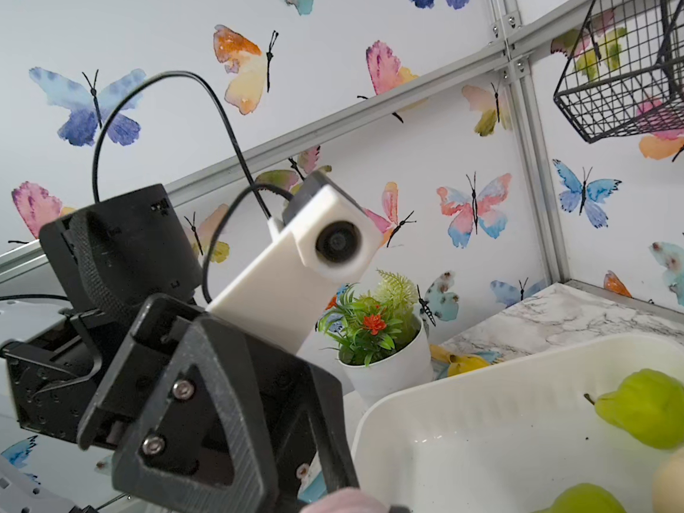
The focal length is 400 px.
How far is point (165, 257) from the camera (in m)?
0.201
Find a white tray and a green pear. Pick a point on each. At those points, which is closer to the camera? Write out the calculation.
White tray: pixel (473, 447), depth ≈ 47.1 cm
Green pear: pixel (650, 407), depth ≈ 36.8 cm
Depths: 36.8 < 47.1
Closer: green pear
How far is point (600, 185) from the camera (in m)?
0.619
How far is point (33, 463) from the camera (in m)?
0.628
